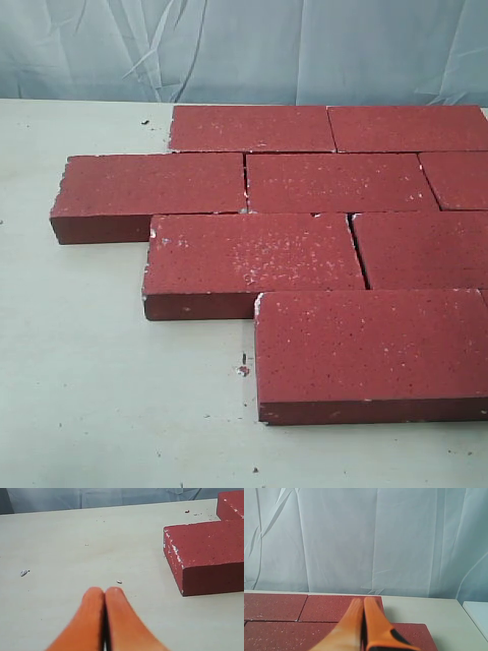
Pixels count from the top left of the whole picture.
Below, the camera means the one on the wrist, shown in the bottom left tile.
[request] Along the approach vector, what's the offset from the TCP to the red brick @ (x=223, y=555) in inches?
[reply] 9.9in.
[request] sideways offset the red brick @ (x=223, y=555) vs gripper
I need it in inches.
[reply] Right by 6.5in.
